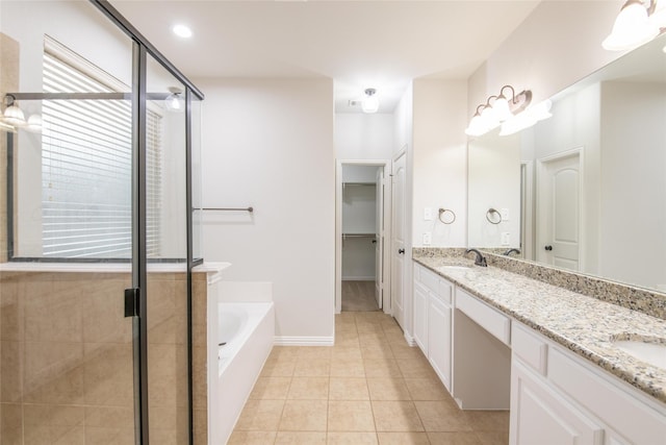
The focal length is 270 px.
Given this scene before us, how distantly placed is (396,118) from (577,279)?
257 cm

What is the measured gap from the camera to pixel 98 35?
117cm

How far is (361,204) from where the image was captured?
18.5 feet

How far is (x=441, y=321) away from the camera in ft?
6.51

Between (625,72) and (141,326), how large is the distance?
8.00 feet

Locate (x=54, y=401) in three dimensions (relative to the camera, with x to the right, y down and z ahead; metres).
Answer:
(-1.10, 0.71, 1.08)

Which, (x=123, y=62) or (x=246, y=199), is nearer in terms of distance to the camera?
(x=123, y=62)

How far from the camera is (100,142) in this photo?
1141 mm

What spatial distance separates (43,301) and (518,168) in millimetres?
2814

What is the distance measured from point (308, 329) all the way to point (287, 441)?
1.21 m

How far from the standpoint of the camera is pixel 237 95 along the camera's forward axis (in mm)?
2754

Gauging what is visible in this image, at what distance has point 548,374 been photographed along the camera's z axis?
3.25 ft

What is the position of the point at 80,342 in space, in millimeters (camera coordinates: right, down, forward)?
(-1029, 488, 1114)

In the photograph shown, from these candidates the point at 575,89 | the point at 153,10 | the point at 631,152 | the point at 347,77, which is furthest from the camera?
the point at 347,77

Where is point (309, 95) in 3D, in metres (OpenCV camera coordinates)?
(-0.24, -1.28, 2.75)

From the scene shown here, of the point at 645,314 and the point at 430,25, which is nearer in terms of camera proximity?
the point at 645,314

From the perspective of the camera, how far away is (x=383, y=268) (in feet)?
12.5

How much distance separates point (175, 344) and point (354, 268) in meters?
4.55

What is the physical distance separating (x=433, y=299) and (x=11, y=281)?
7.58 feet

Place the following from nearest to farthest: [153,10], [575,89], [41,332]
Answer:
[41,332]
[575,89]
[153,10]

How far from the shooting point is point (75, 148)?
1.10 meters

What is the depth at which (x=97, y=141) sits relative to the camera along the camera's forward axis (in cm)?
114
